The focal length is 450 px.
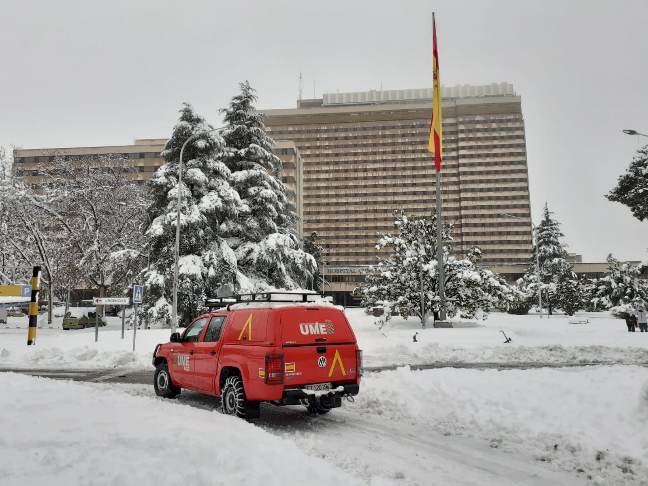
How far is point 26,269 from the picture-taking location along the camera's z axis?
39469 millimetres

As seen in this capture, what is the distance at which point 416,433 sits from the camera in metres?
6.23

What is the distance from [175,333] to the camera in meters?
7.91

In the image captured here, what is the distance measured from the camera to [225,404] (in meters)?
6.82

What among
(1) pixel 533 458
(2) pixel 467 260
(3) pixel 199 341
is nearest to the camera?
(1) pixel 533 458

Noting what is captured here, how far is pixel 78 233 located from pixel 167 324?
11590mm

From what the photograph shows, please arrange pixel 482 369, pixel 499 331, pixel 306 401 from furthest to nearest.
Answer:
1. pixel 499 331
2. pixel 482 369
3. pixel 306 401

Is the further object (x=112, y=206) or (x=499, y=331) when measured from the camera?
(x=112, y=206)

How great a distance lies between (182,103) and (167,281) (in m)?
10.4

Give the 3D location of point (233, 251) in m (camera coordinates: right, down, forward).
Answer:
(-5.35, 0.49, 26.73)

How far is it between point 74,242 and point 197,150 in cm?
1186

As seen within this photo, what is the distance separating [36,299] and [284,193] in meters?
16.0

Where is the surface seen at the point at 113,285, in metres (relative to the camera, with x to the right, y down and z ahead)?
(-14.60, 2.96, 31.30)

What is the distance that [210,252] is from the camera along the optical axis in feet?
77.6

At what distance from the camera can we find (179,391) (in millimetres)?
8617

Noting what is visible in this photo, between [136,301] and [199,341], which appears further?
[136,301]

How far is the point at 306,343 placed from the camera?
6508 millimetres

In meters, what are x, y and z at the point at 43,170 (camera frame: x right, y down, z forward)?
(-20.11, -5.21, 32.41)

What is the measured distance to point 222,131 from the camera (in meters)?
29.1

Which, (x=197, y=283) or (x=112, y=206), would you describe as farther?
(x=112, y=206)

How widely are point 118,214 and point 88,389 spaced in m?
26.4

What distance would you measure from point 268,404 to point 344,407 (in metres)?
1.46

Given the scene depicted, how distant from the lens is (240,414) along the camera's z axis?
6449 millimetres
